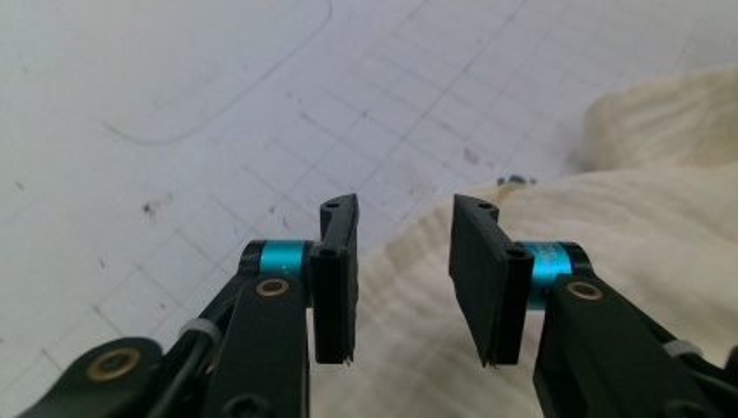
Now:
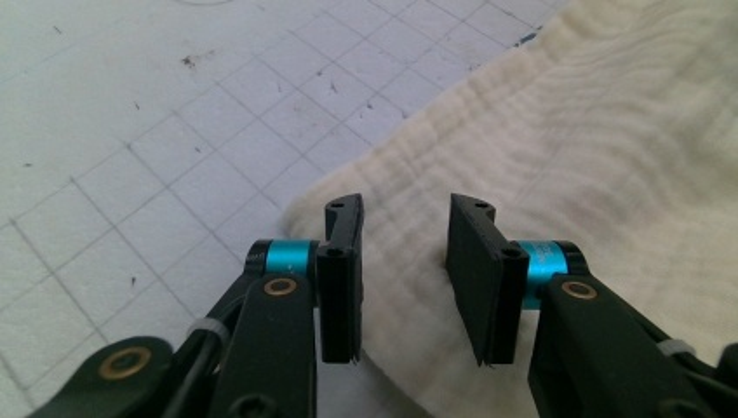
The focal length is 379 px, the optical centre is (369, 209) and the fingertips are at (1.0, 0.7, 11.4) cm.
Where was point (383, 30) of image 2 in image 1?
[329, 156]
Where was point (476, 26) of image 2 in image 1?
[415, 143]
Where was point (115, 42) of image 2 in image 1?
[77, 194]
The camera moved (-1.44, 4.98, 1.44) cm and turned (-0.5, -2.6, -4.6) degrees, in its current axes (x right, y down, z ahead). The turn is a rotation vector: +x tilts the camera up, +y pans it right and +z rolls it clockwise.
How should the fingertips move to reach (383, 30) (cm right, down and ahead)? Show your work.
In image 1: (329, 156)
Lens distortion: small
Corrected for the turn = (329, 156) rotated by (0.5, 2.6, 4.6) degrees = (351, 150)
Parallax in y = 150 - 30 = 120 px
Pixels from centre = 150 - 209 = -59 px
Depth = (focal length * move down - pixels from centre * move ahead) / parallax = (379 * 4.98 - (-59) * 1.44) / 120 = (1887.42 - (-84.96)) / 120 = 1972.38 / 120 = 16.4 cm
Right of the camera = (x - centre x) * depth / focal length = (383 - 369) * 16.4 / 379 = 0.6 cm
Down from the camera = (y - centre y) * depth / focal length = (30 - 209) * 16.4 / 379 = -7.7 cm
From the fingertips = (right, down, depth) - fingertips = (0.6, -7.7, 16.4) - (1.0, 0.7, 11.4) = (-0.4, -8.4, 5.0) cm
Between the fingers? no
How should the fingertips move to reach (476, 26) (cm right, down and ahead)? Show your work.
In image 1: (415, 143)
Lens distortion: small
Corrected for the turn = (415, 143) rotated by (0.5, 2.6, 4.6) degrees = (438, 144)
Parallax in y = 144 - 26 = 118 px
Pixels from centre = 144 - 209 = -65 px
Depth = (focal length * move down - pixels from centre * move ahead) / parallax = (379 * 4.98 - (-65) * 1.44) / 118 = (1887.42 - (-93.6)) / 118 = 1981.02 / 118 = 16.8 cm
Right of the camera = (x - centre x) * depth / focal length = (476 - 369) * 16.8 / 379 = 4.7 cm
Down from the camera = (y - centre y) * depth / focal length = (26 - 209) * 16.8 / 379 = -8.1 cm
From the fingertips = (right, down, depth) - fingertips = (4.7, -8.1, 16.8) - (1.0, 0.7, 11.4) = (3.7, -8.8, 5.4) cm
Between the fingers? no
